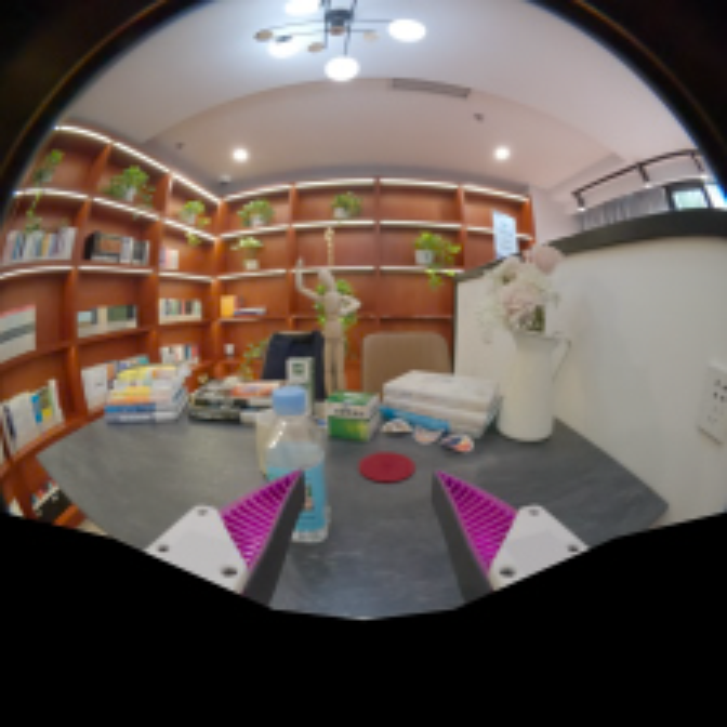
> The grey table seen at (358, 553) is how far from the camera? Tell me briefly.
About 0.25 meters.
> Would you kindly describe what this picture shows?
A two-jawed gripper with magenta ridged inner pads reaches over a dark grey table holding a bottle, books, a red disc and a white pitcher of flowers, with wooden bookshelves and potted plants behind.
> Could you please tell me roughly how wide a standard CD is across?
A standard CD is about 12 centimetres across.
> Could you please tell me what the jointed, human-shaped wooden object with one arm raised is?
A wooden artist's mannequin
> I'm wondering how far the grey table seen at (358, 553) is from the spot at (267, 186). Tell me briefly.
Roughly 3.05 meters in a straight line.
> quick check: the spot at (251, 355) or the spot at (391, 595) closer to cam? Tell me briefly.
Going with the spot at (391, 595).
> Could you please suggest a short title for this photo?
Gripper at a Library Table
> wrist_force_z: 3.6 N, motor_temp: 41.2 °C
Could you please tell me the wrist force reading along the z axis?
The wrist force along the z axis reads 3.6 N.
